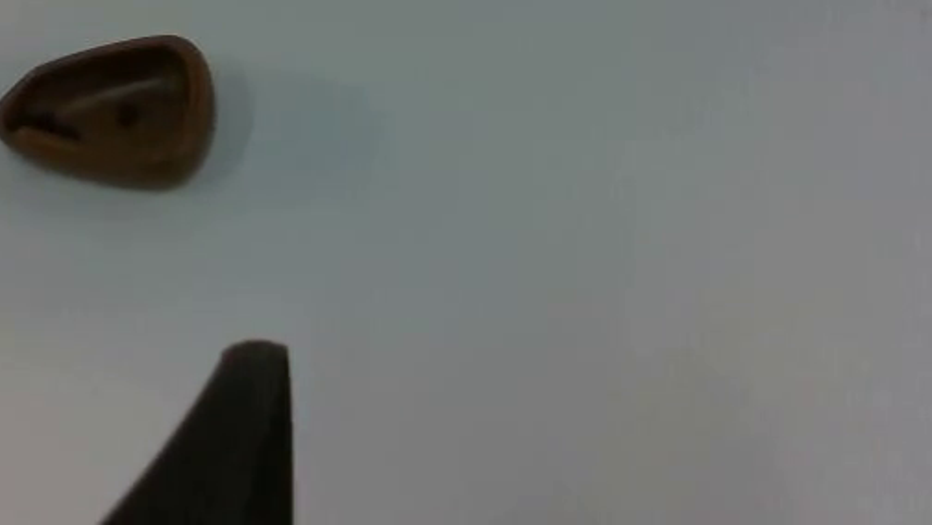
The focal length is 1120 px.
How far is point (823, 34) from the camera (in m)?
0.519
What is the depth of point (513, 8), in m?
0.540
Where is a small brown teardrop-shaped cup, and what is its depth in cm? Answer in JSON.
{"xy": [110, 113], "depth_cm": 49.9}
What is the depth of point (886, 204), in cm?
45.8
